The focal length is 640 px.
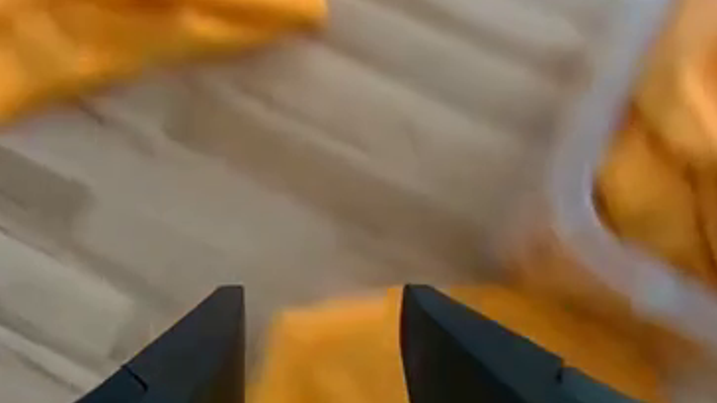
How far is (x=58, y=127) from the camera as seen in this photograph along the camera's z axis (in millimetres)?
351

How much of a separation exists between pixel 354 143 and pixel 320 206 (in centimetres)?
4.3

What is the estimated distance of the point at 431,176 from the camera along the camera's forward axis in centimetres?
38.2

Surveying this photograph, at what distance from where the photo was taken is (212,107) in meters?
0.369

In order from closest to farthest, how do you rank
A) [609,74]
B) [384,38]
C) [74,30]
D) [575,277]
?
1. [609,74]
2. [575,277]
3. [74,30]
4. [384,38]

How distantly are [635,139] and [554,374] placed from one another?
18.9 cm

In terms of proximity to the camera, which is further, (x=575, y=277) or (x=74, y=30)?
(x=74, y=30)

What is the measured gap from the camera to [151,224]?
1.141 ft

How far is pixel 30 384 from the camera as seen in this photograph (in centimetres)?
31.8

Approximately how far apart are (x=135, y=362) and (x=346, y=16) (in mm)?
350

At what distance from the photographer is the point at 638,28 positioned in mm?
250

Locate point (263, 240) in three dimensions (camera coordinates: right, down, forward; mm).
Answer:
(-54, 21, 357)

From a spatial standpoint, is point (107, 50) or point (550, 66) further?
point (550, 66)

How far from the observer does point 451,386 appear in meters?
0.086

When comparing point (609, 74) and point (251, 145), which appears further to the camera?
point (251, 145)

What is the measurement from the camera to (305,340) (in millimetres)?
325

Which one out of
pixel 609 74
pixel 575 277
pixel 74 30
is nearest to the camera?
pixel 609 74

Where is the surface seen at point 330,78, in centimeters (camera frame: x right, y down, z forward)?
(-1.8, -7.4, 38.5)

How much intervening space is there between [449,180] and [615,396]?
313 mm

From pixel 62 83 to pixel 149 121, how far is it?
0.053 m

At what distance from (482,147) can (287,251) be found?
0.432 ft

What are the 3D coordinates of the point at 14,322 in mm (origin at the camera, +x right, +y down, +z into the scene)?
(-185, 66, 323)

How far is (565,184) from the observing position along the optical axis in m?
0.231
